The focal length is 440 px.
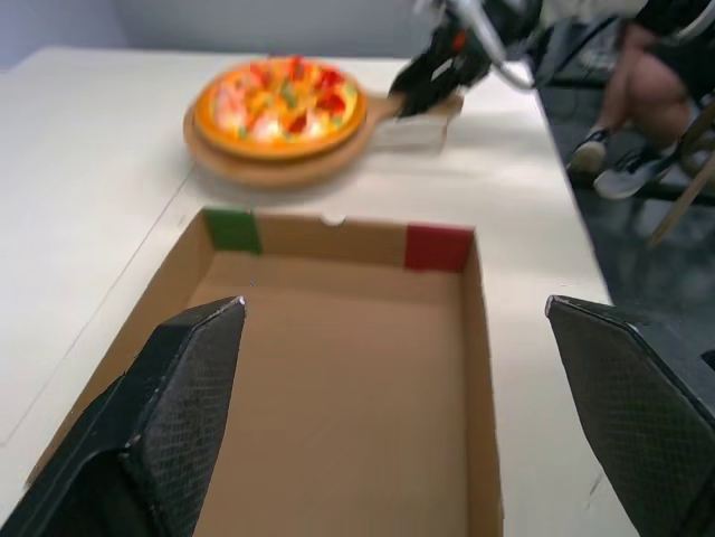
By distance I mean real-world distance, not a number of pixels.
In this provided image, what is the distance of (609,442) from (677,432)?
18 millimetres

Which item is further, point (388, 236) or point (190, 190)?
point (190, 190)

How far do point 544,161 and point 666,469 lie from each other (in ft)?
1.497

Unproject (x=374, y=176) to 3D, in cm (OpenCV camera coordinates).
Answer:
(1.7, -9.6, 45.8)

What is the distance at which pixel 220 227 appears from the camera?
1.188 feet

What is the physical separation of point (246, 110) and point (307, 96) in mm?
63

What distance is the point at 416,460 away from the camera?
0.255 metres

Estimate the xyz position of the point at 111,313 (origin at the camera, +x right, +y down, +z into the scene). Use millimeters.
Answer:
(-193, 35, 343)

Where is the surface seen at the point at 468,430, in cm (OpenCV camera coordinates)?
(6.5, 9.5, 26.2)

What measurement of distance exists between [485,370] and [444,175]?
248mm

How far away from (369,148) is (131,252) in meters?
0.266

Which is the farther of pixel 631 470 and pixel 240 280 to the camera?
pixel 240 280

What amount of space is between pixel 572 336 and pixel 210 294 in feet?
1.004

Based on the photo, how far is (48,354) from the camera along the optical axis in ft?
1.046

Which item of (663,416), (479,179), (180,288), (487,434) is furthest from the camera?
(479,179)

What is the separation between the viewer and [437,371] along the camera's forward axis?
11.62 inches

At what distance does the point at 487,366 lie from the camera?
261 mm

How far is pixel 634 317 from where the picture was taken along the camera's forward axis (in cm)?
7.7

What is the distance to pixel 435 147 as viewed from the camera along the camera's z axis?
49.0 cm

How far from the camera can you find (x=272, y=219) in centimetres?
34.7

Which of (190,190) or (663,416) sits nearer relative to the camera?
(663,416)

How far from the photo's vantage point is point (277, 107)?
0.435m

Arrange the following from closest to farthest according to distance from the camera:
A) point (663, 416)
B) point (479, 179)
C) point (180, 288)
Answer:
point (663, 416) < point (180, 288) < point (479, 179)
